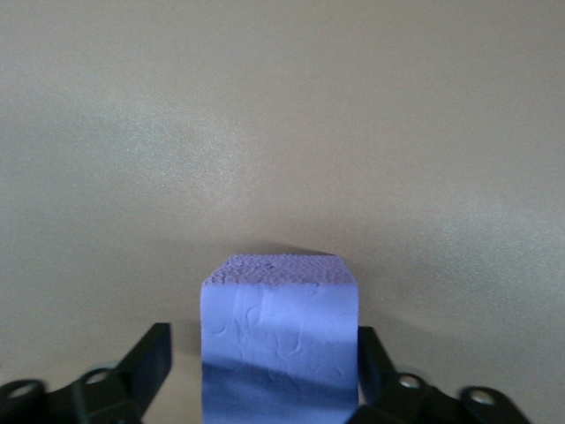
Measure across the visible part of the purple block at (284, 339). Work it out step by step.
Real size ≈ 5.6 cm
Edges: (202, 339), (356, 339)
Size in pixels = 356 − 202 = 154 px
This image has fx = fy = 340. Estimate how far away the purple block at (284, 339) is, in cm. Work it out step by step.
Depth = focal length × real size ÷ size in pixels = 340 × 5.6 ÷ 154 = 12.4 cm
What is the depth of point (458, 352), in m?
0.178
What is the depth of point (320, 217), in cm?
17.8
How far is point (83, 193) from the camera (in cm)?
18.3
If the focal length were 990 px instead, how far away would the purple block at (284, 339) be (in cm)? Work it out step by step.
Depth = focal length × real size ÷ size in pixels = 990 × 5.6 ÷ 154 = 36.0 cm
